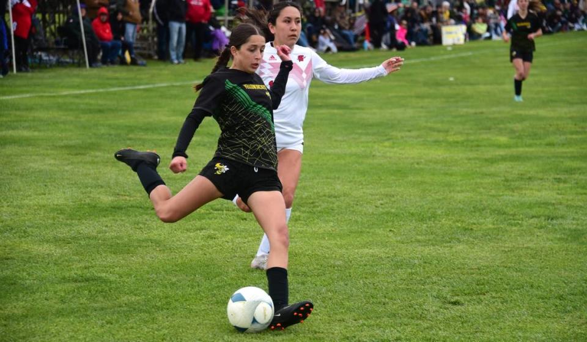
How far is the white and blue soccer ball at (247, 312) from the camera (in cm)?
589.1
